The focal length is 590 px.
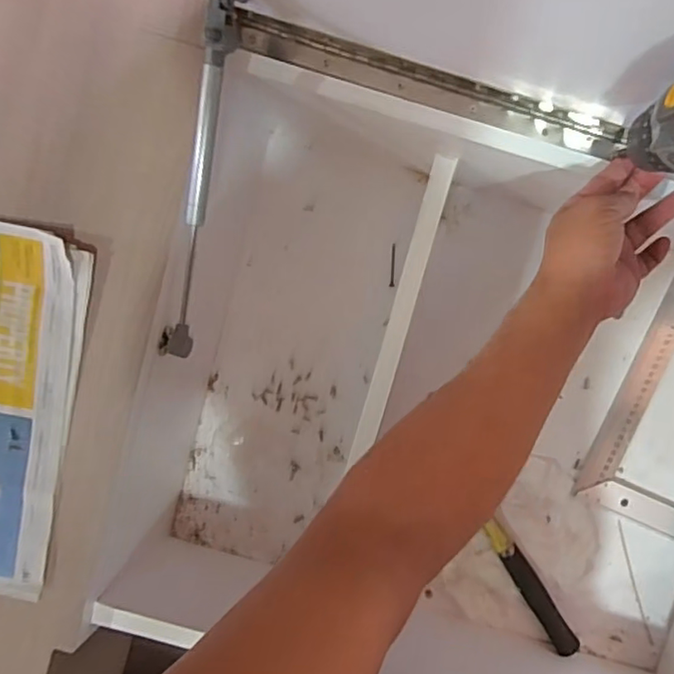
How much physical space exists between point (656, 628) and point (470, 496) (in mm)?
465

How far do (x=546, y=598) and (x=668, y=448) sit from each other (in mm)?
227

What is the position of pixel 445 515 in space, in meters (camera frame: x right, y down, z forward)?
(0.070, 0.114, 0.358)

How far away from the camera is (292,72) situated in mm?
513

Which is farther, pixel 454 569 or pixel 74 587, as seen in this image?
pixel 454 569

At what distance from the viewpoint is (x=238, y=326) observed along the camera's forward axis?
692mm

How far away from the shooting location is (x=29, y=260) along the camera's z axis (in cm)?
51.9

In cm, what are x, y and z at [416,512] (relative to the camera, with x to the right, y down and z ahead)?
(4.9, 10.7, 34.3)

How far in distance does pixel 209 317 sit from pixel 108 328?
0.17 meters

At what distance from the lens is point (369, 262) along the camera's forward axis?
0.67 m

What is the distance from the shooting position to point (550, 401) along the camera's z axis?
0.41 metres

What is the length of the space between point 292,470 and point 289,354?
0.14 m

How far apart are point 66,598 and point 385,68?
1.736ft

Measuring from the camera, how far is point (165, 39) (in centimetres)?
49.3

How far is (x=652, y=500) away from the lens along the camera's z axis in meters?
0.63

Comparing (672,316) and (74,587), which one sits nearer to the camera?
(74,587)

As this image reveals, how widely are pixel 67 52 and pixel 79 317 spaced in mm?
207

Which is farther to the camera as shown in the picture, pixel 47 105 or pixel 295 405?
pixel 295 405

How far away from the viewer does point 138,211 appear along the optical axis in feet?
1.67

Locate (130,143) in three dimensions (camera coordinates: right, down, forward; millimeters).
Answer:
(-159, -150, 506)

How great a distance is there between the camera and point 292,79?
516mm
